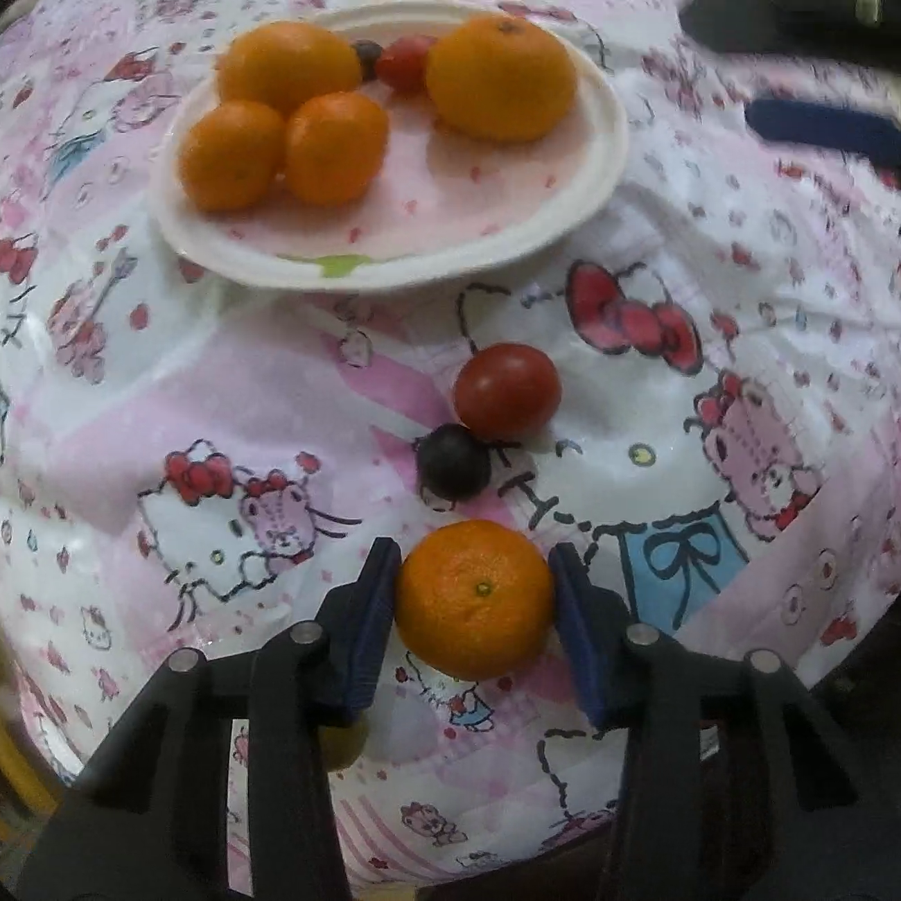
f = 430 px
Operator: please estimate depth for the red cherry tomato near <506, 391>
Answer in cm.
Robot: 12.2 centimeters
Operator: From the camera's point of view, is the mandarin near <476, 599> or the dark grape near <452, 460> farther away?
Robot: The dark grape
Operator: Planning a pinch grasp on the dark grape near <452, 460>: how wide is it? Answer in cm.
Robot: 2.5 centimeters
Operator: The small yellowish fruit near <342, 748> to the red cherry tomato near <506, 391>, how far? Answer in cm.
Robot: 11.8 centimeters
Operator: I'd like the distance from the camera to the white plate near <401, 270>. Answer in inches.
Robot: 4.5 inches
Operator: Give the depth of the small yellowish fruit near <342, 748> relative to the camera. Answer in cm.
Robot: 9.8 centimeters
